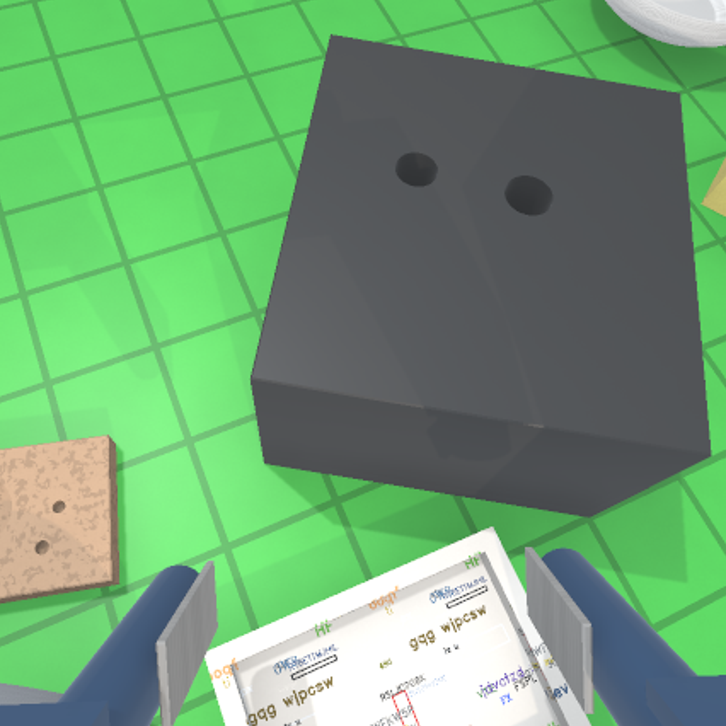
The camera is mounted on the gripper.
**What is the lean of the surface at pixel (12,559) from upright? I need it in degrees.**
roughly 90 deg

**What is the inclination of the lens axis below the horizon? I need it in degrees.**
roughly 65 deg

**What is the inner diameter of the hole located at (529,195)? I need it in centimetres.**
roughly 1.5 centimeters

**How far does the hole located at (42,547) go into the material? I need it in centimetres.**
roughly 0.4 centimeters

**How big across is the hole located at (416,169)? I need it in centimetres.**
roughly 1.3 centimeters

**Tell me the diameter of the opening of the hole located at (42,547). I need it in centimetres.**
roughly 0.4 centimeters

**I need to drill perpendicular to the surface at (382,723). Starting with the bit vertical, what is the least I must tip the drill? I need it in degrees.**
roughly 0 deg

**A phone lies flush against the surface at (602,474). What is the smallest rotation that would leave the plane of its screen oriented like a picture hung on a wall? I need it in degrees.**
roughly 0 deg

